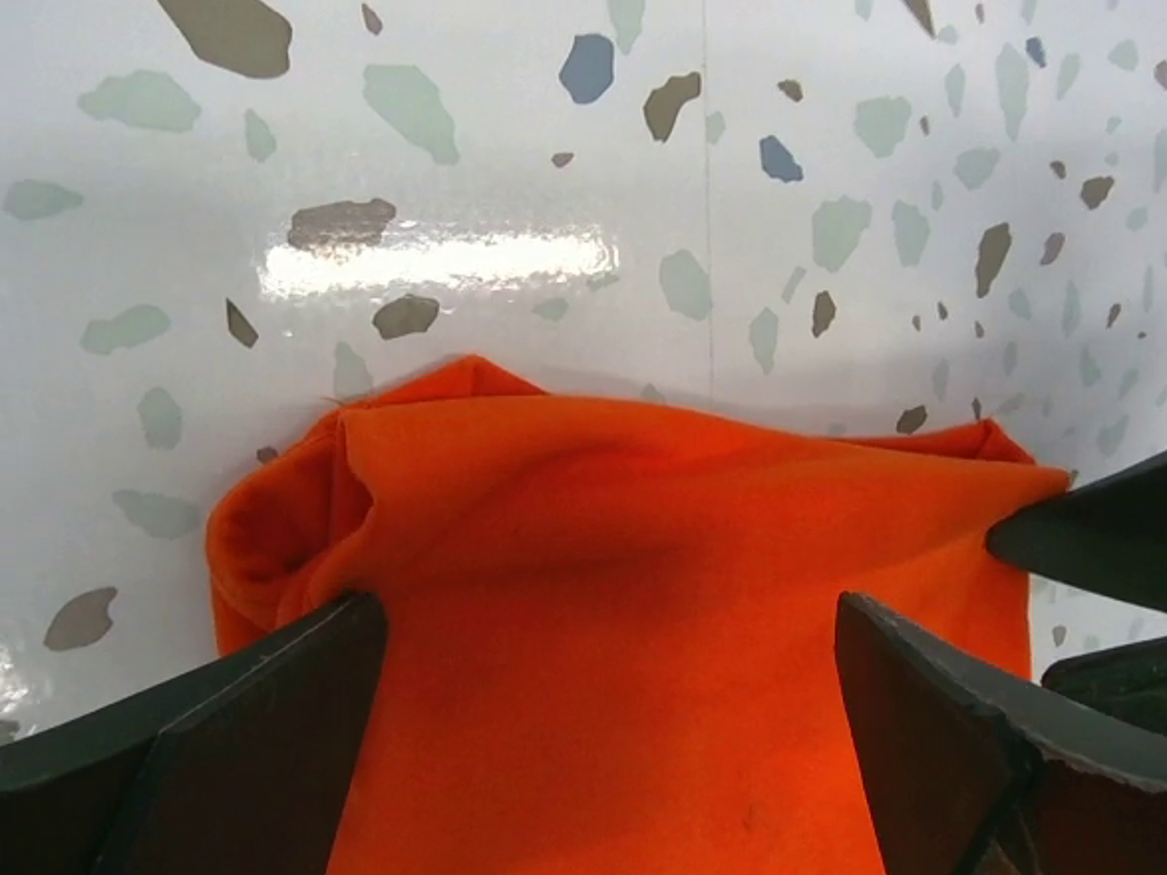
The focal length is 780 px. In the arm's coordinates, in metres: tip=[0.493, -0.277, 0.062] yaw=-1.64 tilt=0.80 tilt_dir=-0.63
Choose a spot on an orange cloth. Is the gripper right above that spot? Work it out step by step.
Orange cloth: at (619, 595)
Where the gripper would land: (559, 575)
Error right in the image ≈ 0.015 m
Error up in the image ≈ -0.007 m
Image right, in the arm's axes = (cos(yaw), sin(yaw)) = (cos(-1.64), sin(-1.64)) = (-0.069, -0.998)
Image up, in the arm's axes = (-sin(yaw), cos(yaw)) = (0.998, -0.069)
Move = error right · image right + error up · image up = 0.015 · (-0.069, -0.998) + (-0.007) · (0.998, -0.069) = (-0.008, -0.014) m
Goal = tip + move = (0.493, -0.277) + (-0.008, -0.014) = (0.485, -0.291) m
Distance to move = √((-0.008)² + (-0.014)²) = 0.016 m
Lined up (within 0.02 m)? 0.016 < 0.02, so yes
